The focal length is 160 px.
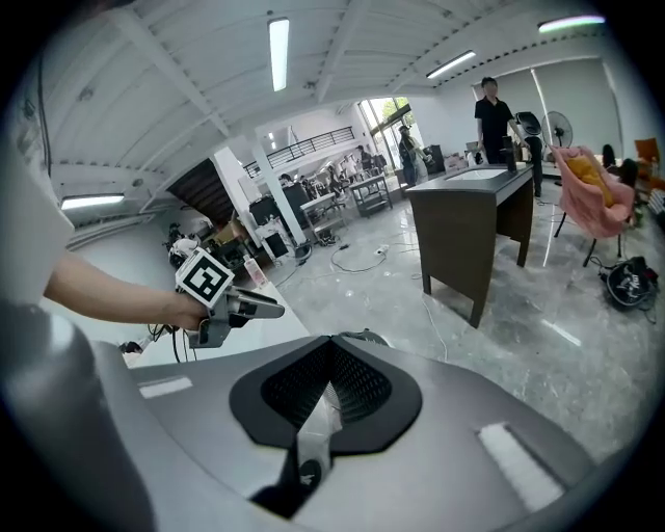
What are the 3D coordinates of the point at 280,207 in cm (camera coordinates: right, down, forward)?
(-103.0, -106.0, 290.8)

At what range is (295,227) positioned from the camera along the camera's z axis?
122.30 inches

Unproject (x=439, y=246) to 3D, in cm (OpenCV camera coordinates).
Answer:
(56.3, -7.7, 74.0)

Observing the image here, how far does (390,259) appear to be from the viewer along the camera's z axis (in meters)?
1.64

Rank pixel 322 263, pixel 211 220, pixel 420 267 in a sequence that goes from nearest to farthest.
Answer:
pixel 420 267
pixel 322 263
pixel 211 220

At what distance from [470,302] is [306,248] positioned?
244.5 cm

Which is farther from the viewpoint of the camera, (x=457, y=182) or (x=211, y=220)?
(x=211, y=220)

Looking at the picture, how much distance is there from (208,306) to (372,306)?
1.14 m

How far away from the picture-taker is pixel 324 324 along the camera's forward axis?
1.21 meters

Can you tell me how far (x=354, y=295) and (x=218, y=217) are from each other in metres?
4.77

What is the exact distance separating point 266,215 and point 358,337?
313.6 cm

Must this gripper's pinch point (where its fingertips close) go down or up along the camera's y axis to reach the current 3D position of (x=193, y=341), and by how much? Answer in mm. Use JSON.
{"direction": "down", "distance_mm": 85}

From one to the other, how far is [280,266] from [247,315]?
2.70 metres

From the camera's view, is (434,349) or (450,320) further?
(450,320)

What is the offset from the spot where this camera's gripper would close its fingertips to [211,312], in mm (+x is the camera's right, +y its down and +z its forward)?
(-183, 27, 99)

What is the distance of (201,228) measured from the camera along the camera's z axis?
2.96 meters

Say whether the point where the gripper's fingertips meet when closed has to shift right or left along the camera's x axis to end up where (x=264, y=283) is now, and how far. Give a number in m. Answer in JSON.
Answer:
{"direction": "left", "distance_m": 0.390}

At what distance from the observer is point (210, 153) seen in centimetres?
222.9

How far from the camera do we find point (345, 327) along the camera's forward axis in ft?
3.62

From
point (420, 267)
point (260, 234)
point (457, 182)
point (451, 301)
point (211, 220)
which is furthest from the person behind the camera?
point (211, 220)

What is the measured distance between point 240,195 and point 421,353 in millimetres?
4136

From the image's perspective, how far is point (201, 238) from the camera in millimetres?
2834

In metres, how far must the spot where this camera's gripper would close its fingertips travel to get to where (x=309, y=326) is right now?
1.27

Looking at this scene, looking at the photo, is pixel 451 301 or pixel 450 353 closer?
pixel 450 353

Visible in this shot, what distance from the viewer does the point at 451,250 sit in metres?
0.67

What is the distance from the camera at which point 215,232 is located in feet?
10.20

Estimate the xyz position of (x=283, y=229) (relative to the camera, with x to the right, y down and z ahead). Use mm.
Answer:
(-888, -580, 2724)
